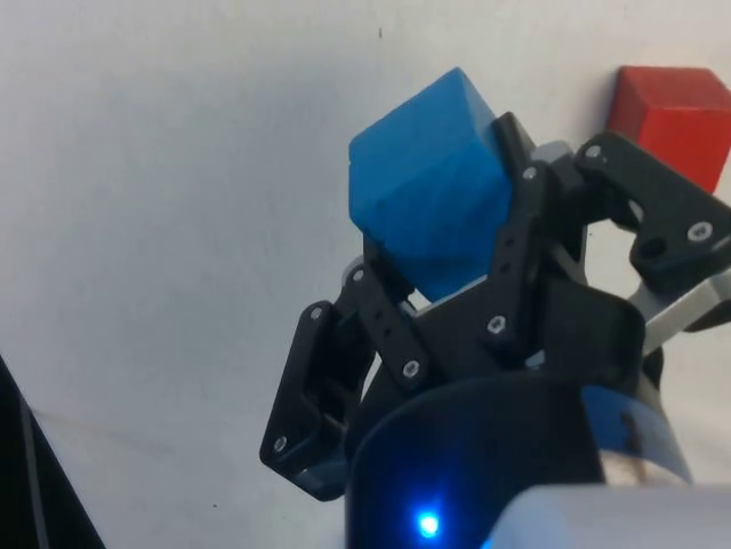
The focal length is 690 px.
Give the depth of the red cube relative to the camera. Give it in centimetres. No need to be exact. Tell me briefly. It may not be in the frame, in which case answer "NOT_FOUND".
The red cube sits about 35 cm away.
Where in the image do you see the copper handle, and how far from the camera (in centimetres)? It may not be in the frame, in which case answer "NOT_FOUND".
NOT_FOUND
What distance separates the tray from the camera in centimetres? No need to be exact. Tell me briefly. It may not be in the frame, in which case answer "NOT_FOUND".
NOT_FOUND
